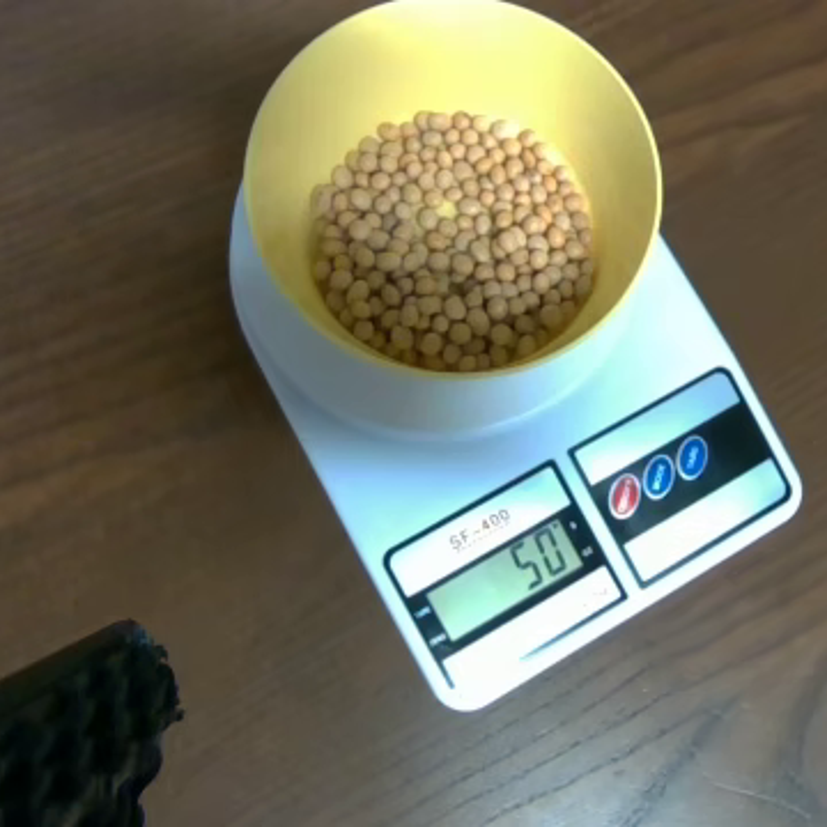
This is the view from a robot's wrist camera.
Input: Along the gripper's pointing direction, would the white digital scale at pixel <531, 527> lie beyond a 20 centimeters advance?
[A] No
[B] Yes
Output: A
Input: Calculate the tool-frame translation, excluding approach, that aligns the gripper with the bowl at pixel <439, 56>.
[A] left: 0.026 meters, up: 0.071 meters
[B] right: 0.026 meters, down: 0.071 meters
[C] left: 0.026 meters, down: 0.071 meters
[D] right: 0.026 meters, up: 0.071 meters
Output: A
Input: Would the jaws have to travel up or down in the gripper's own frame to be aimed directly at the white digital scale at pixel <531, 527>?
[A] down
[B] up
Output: A
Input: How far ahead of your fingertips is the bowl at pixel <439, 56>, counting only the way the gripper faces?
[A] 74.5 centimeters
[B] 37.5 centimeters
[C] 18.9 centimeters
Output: C
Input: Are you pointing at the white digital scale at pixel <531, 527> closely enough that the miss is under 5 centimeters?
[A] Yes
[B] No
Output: B
